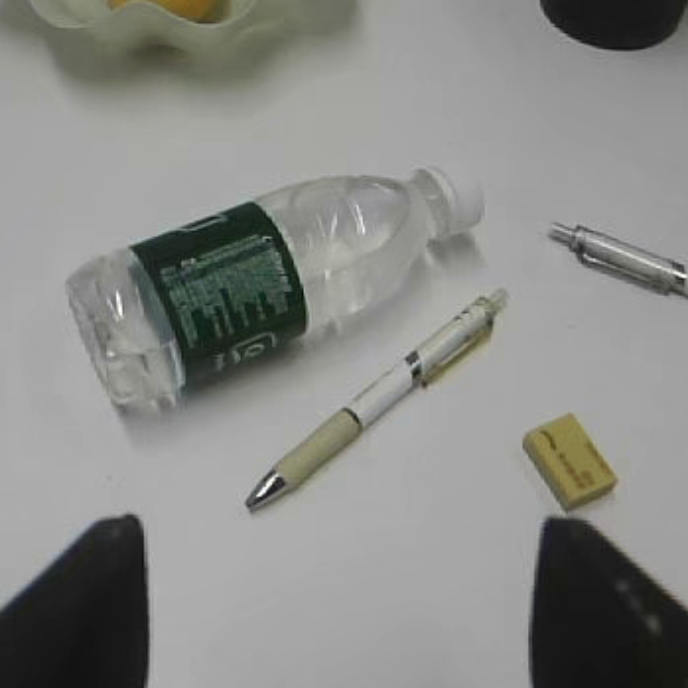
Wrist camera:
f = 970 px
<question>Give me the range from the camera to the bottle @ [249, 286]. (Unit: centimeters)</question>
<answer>36.7</answer>
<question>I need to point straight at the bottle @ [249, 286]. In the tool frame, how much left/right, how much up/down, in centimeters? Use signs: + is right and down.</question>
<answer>-3.0, 4.2</answer>
